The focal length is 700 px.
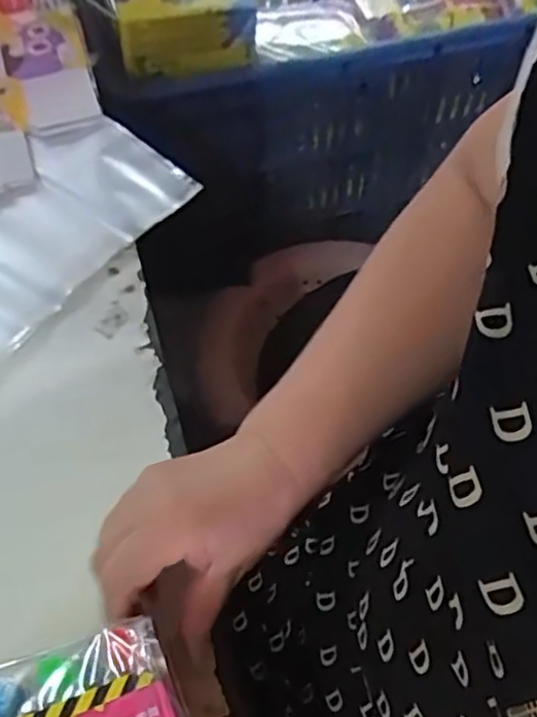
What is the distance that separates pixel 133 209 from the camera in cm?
57.4

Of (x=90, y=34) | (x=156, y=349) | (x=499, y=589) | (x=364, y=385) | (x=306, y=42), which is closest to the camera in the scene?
(x=499, y=589)

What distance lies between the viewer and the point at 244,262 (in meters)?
0.968

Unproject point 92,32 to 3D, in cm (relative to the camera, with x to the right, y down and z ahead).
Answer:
(-16.7, -29.4, 72.2)

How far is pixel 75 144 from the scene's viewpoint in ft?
1.991

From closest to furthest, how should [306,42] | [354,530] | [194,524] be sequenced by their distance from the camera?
[194,524] → [354,530] → [306,42]

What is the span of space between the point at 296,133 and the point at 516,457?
2.251 feet

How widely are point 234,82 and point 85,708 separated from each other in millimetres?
641

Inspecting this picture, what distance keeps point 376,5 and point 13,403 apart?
66.5 cm

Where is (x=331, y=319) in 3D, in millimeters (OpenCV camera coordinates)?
(35, -18, 409)

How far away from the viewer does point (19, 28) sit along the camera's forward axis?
2.312 ft

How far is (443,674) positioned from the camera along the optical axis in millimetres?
265

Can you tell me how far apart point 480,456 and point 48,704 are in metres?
0.204

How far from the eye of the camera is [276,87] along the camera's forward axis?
785 mm

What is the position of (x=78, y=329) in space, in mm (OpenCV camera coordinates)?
(-134, -17, 502)

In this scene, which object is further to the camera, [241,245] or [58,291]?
[241,245]

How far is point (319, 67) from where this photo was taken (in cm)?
78.6

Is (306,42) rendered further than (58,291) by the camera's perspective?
Yes

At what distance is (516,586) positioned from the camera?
19.8 cm

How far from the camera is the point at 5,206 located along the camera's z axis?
0.567 metres

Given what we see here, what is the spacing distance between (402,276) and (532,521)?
0.209 meters

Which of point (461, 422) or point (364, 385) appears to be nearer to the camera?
point (461, 422)

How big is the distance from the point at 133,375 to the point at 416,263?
202mm
